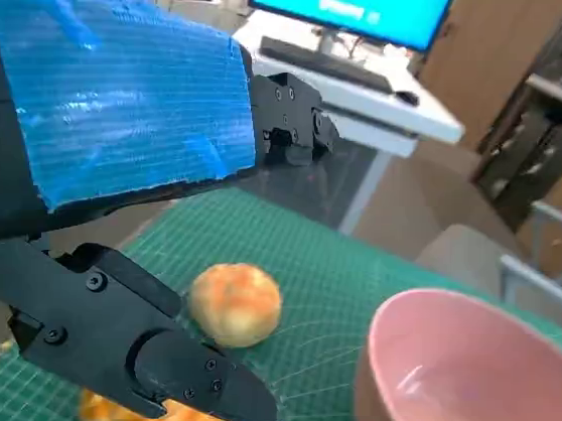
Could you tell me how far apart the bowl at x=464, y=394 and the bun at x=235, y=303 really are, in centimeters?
Approximately 21.2 cm.
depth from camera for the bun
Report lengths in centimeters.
I'd say 31.2 cm.
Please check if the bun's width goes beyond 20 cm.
nope
